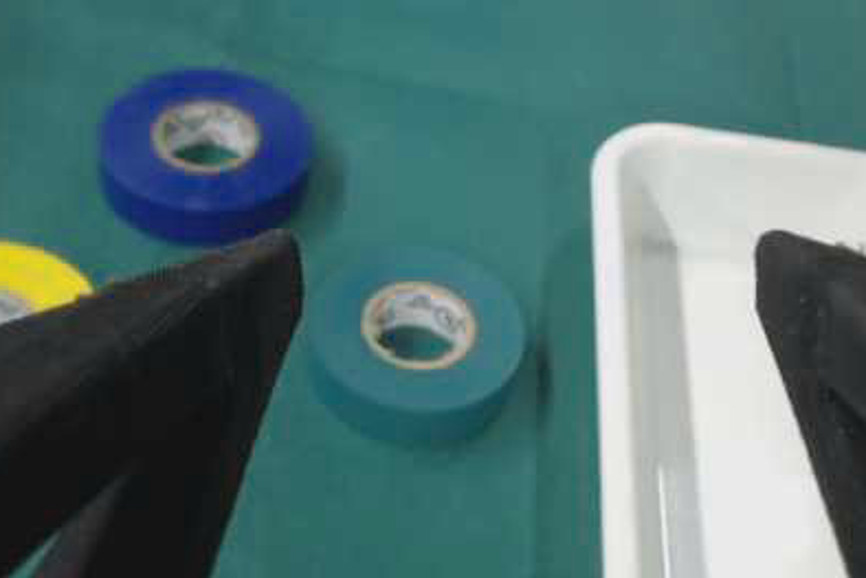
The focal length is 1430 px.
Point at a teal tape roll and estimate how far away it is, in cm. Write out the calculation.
Location: (418, 330)
Edges: (315, 346), (524, 346)
Apparent size = 524 - 315 = 209 px
Real size ≈ 6.7 cm
Depth = focal length * real size / apparent size = 1430 * 6.7 / 209 = 45.8 cm
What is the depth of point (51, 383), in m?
0.102
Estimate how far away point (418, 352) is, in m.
0.471
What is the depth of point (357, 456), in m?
0.442
